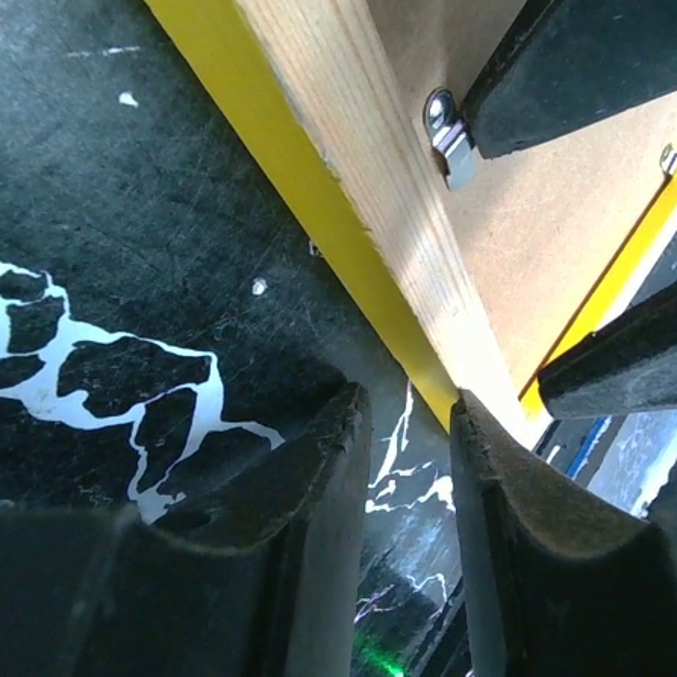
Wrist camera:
The forward distance from the fingertips along the gripper's pointing direction to the metal clip at <447, 127> is 2 cm.
